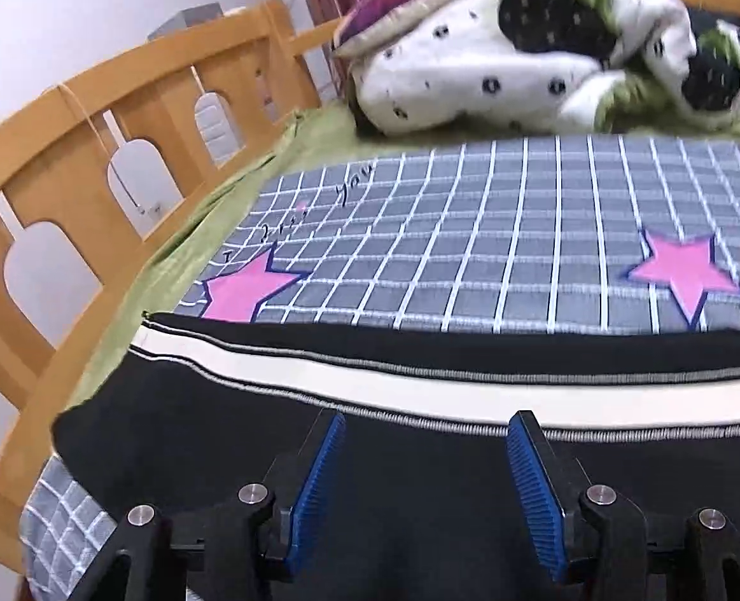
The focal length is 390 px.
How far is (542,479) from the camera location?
3.09 inches

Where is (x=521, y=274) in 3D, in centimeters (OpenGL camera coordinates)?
(12.9, 2.3, -32.0)

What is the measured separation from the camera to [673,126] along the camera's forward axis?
1.382 feet

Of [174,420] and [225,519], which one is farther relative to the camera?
[174,420]

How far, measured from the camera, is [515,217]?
381 mm

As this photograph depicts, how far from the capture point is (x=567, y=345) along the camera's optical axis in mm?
240

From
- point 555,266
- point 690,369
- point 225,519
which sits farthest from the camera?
point 555,266

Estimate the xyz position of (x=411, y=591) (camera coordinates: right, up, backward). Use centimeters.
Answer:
(1.6, -15.0, -16.2)

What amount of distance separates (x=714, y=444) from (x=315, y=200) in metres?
0.549

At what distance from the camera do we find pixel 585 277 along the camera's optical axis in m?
0.290

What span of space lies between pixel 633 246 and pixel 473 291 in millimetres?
156

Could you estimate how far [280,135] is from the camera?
0.952 metres

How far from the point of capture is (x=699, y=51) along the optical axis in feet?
1.020

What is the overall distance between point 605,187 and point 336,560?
1.409 ft

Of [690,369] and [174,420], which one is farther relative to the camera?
[174,420]

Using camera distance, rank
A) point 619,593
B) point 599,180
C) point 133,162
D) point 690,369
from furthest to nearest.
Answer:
point 133,162 → point 599,180 → point 690,369 → point 619,593

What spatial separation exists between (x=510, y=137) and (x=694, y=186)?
29.3 centimetres

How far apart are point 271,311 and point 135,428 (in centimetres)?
18.8

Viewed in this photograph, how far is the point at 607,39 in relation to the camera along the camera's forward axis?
38.6 centimetres

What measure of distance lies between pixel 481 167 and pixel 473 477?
15.15 inches

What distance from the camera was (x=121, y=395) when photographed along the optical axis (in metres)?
0.351

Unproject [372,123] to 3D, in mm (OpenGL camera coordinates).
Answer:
(-3, 322, -663)

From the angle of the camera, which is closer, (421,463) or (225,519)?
(225,519)
